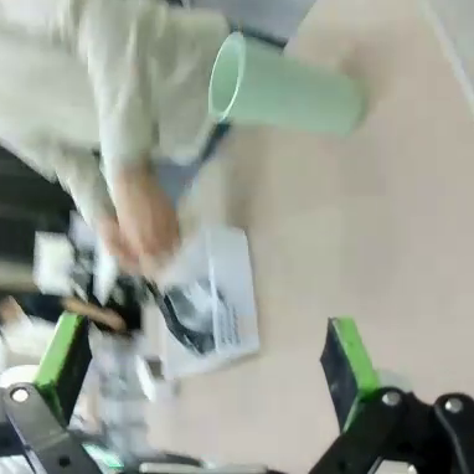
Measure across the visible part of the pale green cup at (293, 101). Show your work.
True span: about 16.0 cm
Opposite edges: (212, 70), (356, 126)
Span in the image = sqrt((356 - 212)^2 + (126 - 70)^2) = 155 px
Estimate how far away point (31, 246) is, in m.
5.097
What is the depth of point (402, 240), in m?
0.368
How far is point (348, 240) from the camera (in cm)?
44.6
